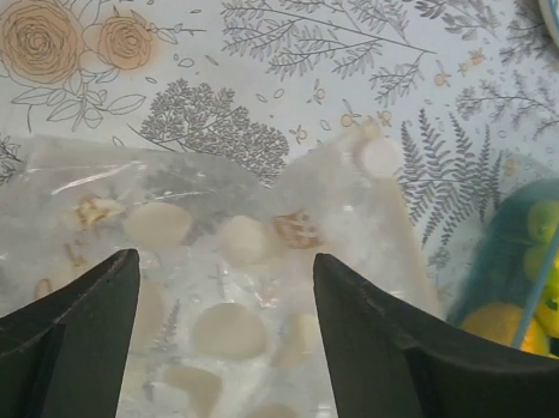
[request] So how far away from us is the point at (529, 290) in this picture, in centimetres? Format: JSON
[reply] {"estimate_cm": 34}
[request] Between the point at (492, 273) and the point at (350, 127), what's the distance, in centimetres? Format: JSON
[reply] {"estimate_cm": 17}
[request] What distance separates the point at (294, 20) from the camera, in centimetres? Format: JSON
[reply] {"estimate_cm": 28}
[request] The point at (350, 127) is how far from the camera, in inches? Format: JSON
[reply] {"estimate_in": 12}
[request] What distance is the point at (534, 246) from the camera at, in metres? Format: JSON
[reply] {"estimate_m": 0.35}
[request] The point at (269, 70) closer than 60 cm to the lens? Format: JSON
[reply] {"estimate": true}
